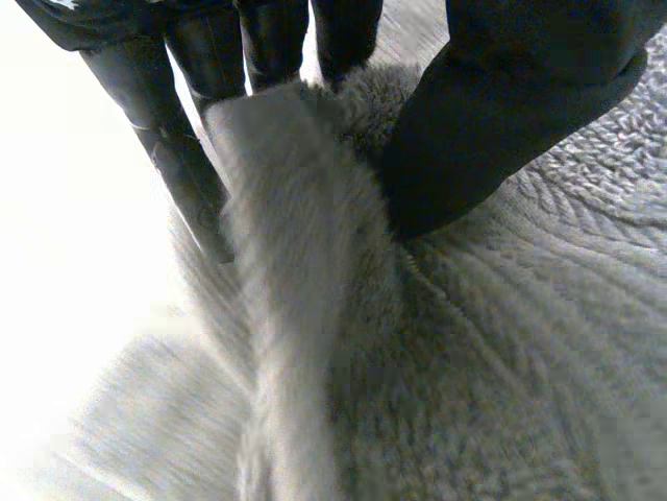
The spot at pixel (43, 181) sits 403mm from the camera.
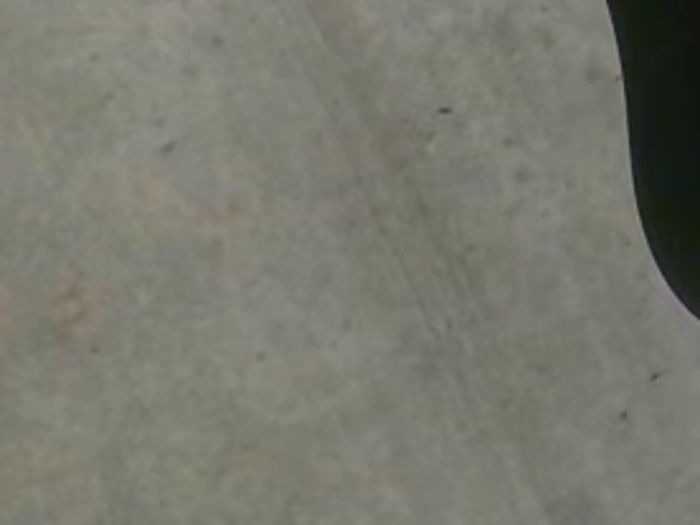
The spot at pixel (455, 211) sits 789mm from the camera.
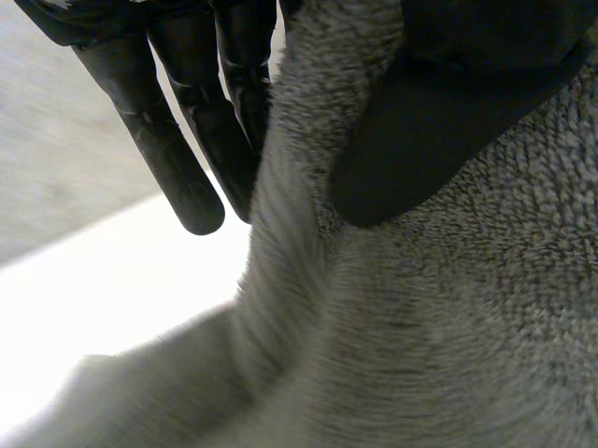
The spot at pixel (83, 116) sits 613mm from the camera.
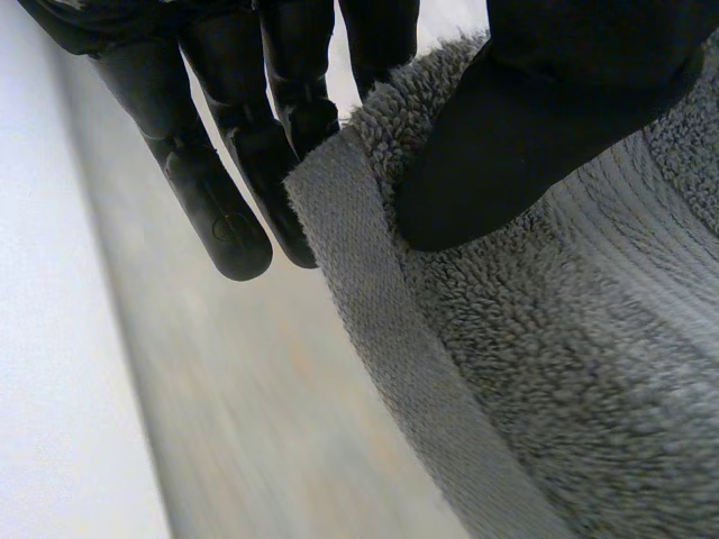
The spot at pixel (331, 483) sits 502mm from the camera.
